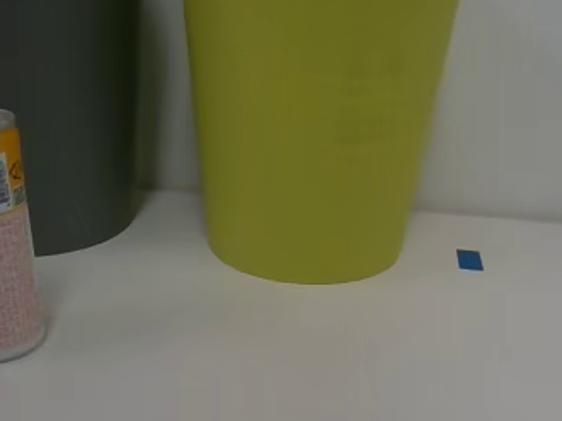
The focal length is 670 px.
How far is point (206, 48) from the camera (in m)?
0.43
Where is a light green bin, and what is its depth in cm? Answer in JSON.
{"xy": [314, 89], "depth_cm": 41.3}
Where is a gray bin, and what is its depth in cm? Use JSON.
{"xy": [58, 28], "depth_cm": 43.3}
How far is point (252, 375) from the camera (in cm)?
38.5
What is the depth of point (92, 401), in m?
0.35
